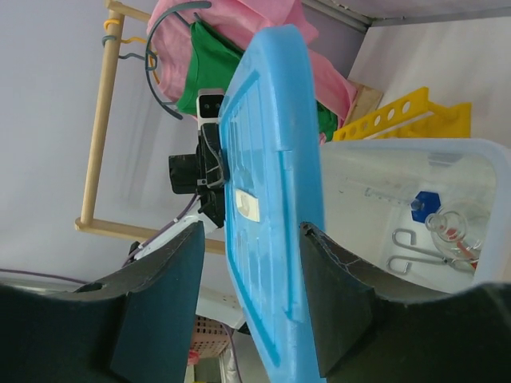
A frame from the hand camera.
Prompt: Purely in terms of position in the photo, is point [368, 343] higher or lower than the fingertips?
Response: Lower.

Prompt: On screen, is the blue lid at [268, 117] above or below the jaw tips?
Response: Above.

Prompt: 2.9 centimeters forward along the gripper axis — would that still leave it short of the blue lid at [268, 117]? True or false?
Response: True.

